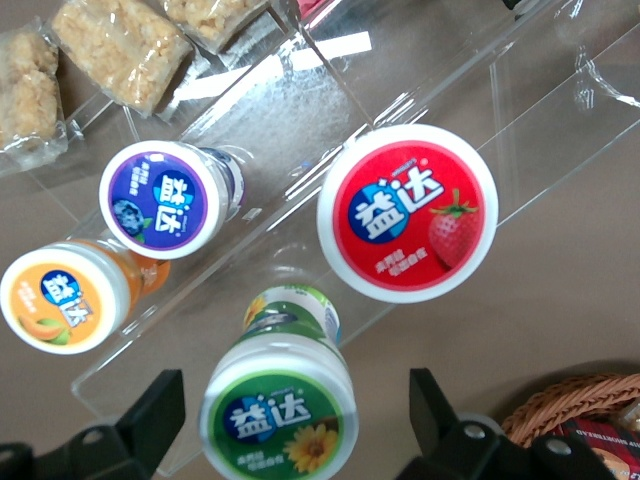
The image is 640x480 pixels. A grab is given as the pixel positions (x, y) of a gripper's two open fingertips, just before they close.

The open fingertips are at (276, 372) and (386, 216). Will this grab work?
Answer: No

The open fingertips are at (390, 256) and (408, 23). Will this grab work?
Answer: No

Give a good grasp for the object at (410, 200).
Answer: [[330, 287], [454, 116]]

